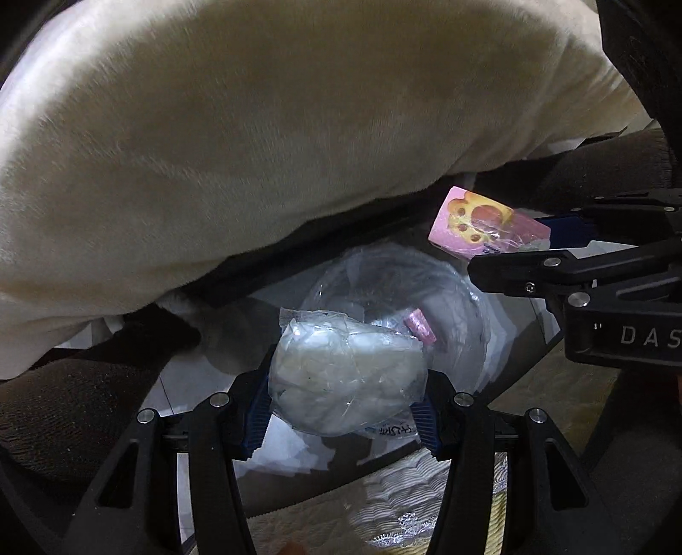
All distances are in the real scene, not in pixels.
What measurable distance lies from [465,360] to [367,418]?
0.940 feet

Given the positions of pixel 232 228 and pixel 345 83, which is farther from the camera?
pixel 232 228

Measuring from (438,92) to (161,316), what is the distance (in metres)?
0.371

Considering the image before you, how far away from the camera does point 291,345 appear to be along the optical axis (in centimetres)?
8.2

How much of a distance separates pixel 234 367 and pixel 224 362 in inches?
0.88

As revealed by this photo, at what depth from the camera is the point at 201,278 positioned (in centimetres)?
35.3

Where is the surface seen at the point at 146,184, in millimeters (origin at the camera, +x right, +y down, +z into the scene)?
(-78, -40, 77)

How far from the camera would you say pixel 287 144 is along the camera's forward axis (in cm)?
10.0

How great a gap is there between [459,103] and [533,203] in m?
0.243

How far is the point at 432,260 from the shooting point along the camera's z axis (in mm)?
309

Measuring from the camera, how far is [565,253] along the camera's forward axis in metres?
0.073

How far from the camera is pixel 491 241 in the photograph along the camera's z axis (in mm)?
112

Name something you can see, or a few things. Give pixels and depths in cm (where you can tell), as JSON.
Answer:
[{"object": "clear trash bag", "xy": [448, 299]}, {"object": "beige bed cover", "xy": [256, 128], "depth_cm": 8.4}, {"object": "pink wrapper", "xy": [486, 226], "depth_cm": 11.4}]

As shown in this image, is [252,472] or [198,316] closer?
[198,316]

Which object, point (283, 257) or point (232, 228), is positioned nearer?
point (232, 228)

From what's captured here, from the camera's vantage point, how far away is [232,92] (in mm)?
64

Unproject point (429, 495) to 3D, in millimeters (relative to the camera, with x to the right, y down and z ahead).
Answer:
(96, 232, 212)

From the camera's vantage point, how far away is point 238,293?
0.379 meters
